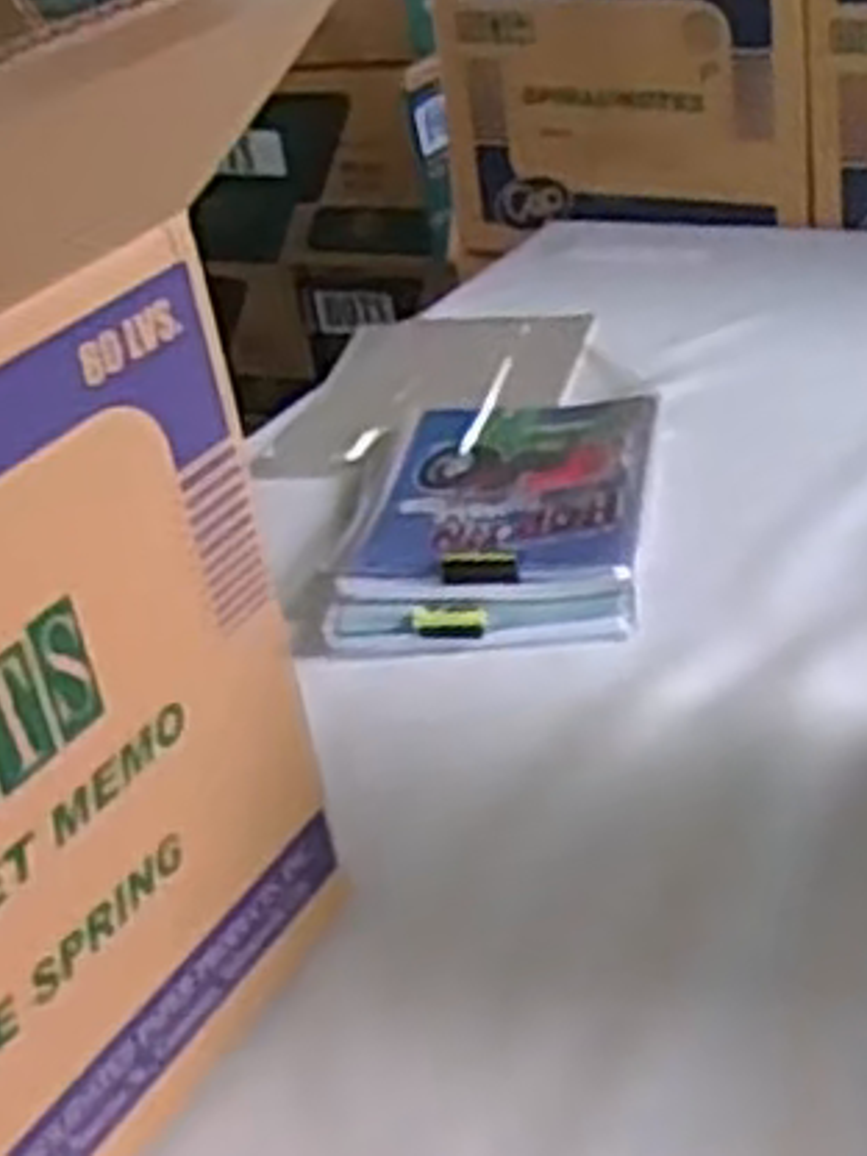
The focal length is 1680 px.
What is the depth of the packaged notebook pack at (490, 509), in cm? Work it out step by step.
Edge pixels: (343, 549), (639, 549)
True size: about 16.8 cm
Size in the image = 639 - 343 = 296 px
Distance = focal length * true size / size in the image = 1680 * 16.8 / 296 = 95.4 cm
